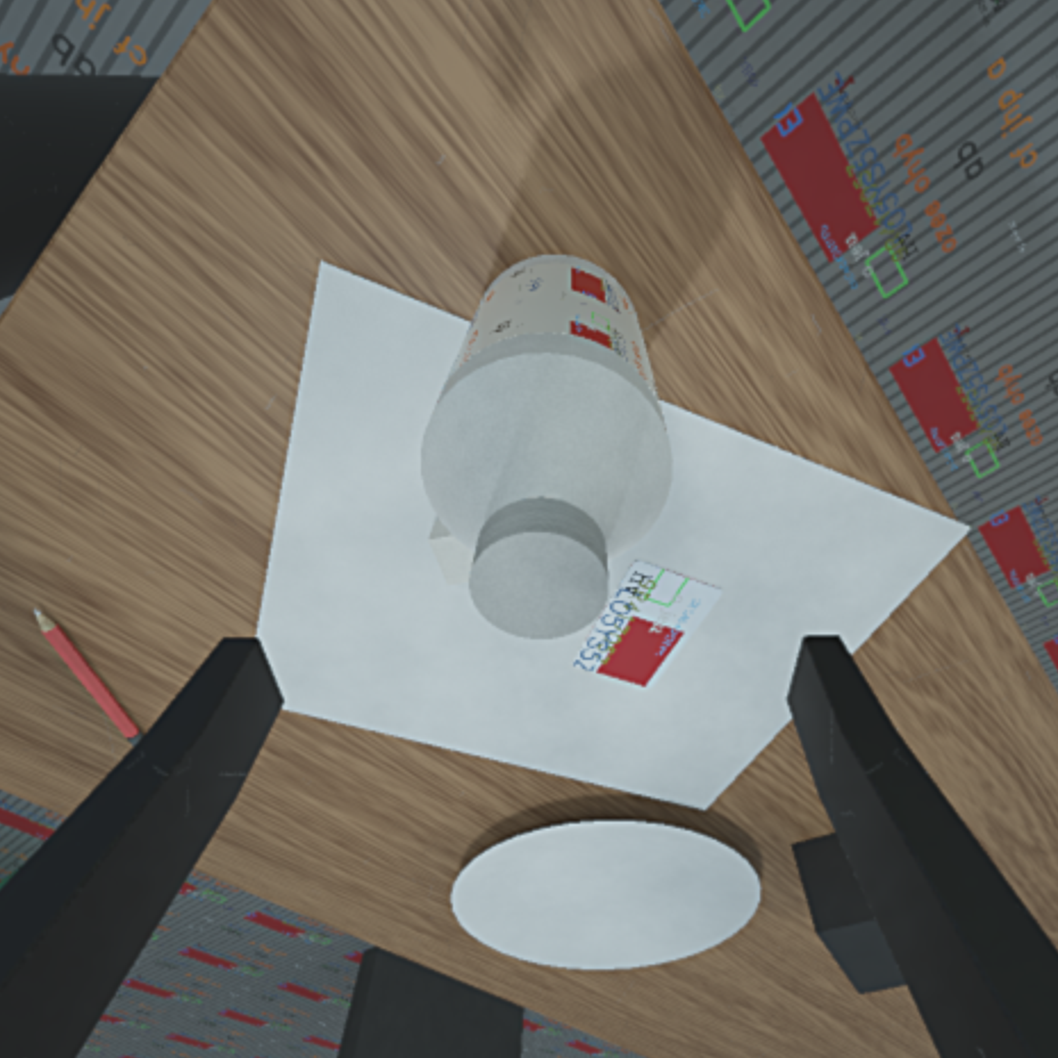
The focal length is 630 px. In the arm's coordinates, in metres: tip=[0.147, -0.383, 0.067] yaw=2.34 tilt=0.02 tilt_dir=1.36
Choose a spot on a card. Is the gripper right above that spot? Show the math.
Card: at (645, 624)
Spot straight below the gripper: (538, 600)
Offset right in the image ≈ 0.045 m
Offset up in the image ≈ -0.156 m
Image right, in the arm's axes = (cos(yaw), sin(yaw)) = (cos(2.34), sin(2.34)) = (-0.696, 0.718)
Image up, in the arm's axes = (-sin(yaw), cos(yaw)) = (-0.718, -0.696)
Move = offset right × image right + offset up × image up = 0.045 × (-0.696, 0.718) + (-0.156) × (-0.718, -0.696) = (0.081, 0.141) m
New position = tip + move = (0.147, -0.383) + (0.081, 0.141) = (0.228, -0.242) m
Length of the move = √(0.081² + 0.141²) = 0.163 m
Lined up (within 0.02 m)? 0.163 ≥ 0.02, so no
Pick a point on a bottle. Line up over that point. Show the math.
Bottle: at (547, 444)
Spot straight below the gripper: (538, 600)
Offset right in the image ≈ 0.002 m
Offset up in the image ≈ 0.023 m
Image right, in the arm's axes = (cos(yaw), sin(yaw)) = (cos(2.34), sin(2.34)) = (-0.696, 0.718)
Image up, in the arm's axes = (-sin(yaw), cos(yaw)) = (-0.718, -0.696)
Move = offset right × image right + offset up × image up = 0.002 × (-0.696, 0.718) + 0.023 × (-0.718, -0.696) = (-0.018, -0.015) m
New position = tip + move = (0.147, -0.383) + (-0.018, -0.015) = (0.129, -0.398) m
Length of the move = √((-0.018)² + (-0.015)²) = 0.023 m
Lined up to begin with (within 0.02 m)? 0.023 ≥ 0.02, so no
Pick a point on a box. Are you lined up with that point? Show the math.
Box: at (845, 915)
Spot straight below the gripper: (538, 600)
Offset right in the image ≈ 0.193 m
Offset up in the image ≈ -0.384 m
Image right, in the arm's axes = (cos(yaw), sin(yaw)) = (cos(2.34), sin(2.34)) = (-0.696, 0.718)
Image up, in the arm's axes = (-sin(yaw), cos(yaw)) = (-0.718, -0.696)
Move = offset right × image right + offset up × image up = 0.193 × (-0.696, 0.718) + (-0.384) × (-0.718, -0.696) = (0.141, 0.406) m
New position = tip + move = (0.147, -0.383) + (0.141, 0.406) = (0.288, 0.023) m
Length of the move = √(0.141² + 0.406²) = 0.430 m
Lined up (within 0.02 m)? 0.430 ≥ 0.02, so no
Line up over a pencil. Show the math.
Pencil: at (89, 679)
Spot straight below the gripper: (538, 600)
Offset right in the image ≈ -0.278 m
Offset up in the image ≈ -0.190 m
Image right, in the arm's axes = (cos(yaw), sin(yaw)) = (cos(2.34), sin(2.34)) = (-0.696, 0.718)
Image up, in the arm's axes = (-sin(yaw), cos(yaw)) = (-0.718, -0.696)
Move = offset right × image right + offset up × image up = -0.278 × (-0.696, 0.718) + (-0.190) × (-0.718, -0.696) = (0.330, -0.067) m
New position = tip + move = (0.147, -0.383) + (0.330, -0.067) = (0.477, -0.450) m
Length of the move = √(0.330² + (-0.067)²) = 0.337 m
Lined up to begin with (within 0.02 m)? 0.337 ≥ 0.02, so no
